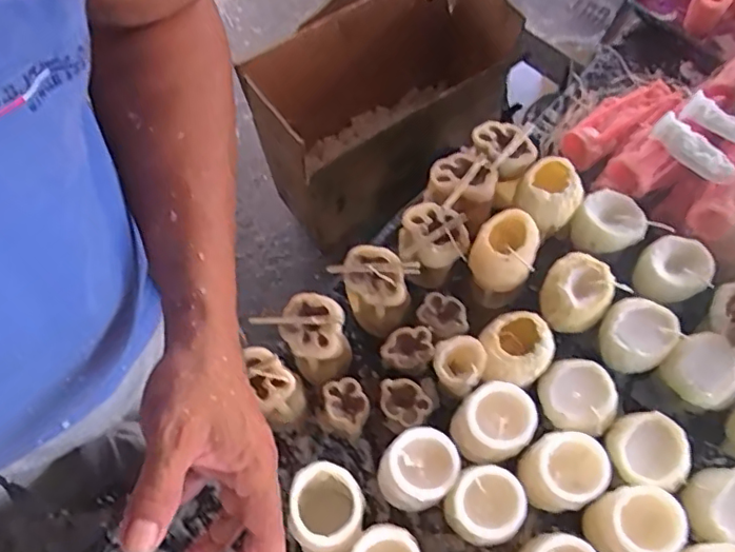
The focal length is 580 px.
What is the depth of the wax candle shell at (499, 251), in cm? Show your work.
Opposite edges: (504, 210), (503, 293)
True size ≈ 8.7 cm
Apparent size = √((504 - 503)² + (293 - 210)²) = 83 px
Depth = focal length × true size / apparent size = 580 × 8.7 / 83 = 60.8 cm
